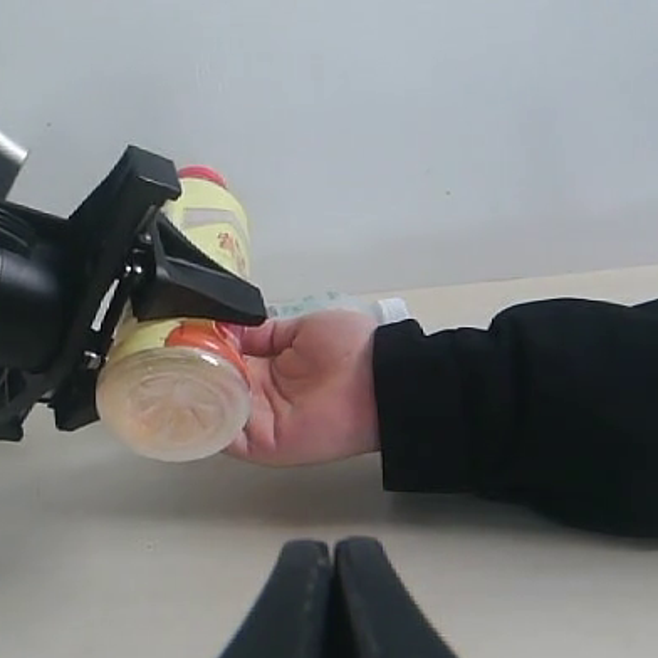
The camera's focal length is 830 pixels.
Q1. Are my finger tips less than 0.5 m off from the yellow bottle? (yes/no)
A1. yes

